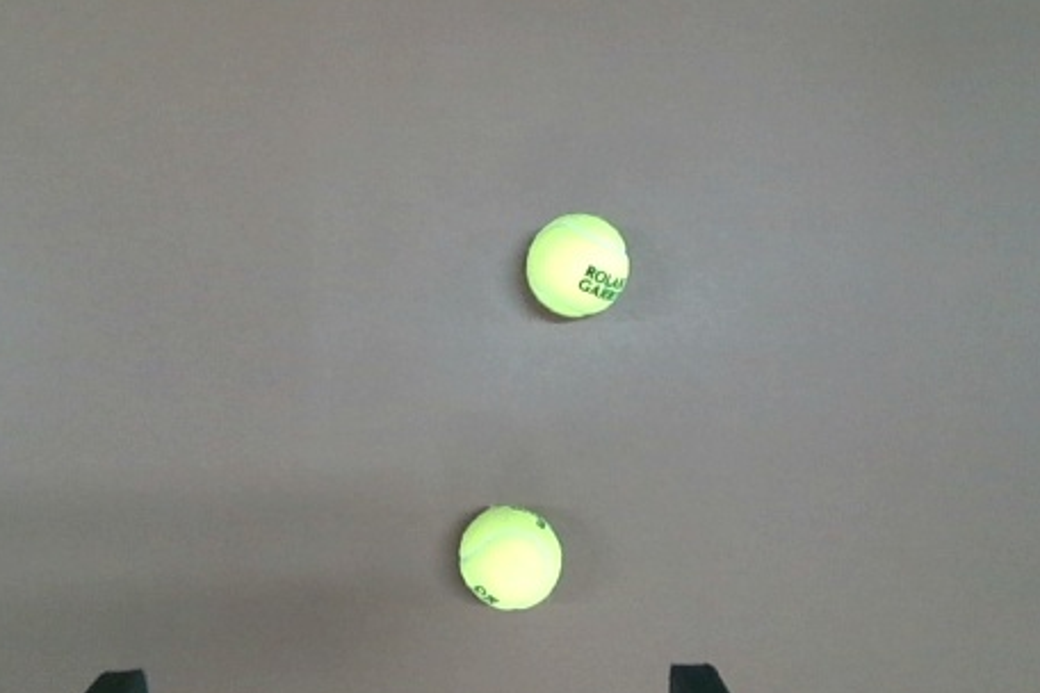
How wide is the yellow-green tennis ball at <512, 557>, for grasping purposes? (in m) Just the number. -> 0.066
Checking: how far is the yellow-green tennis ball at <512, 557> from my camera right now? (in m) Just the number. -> 0.564
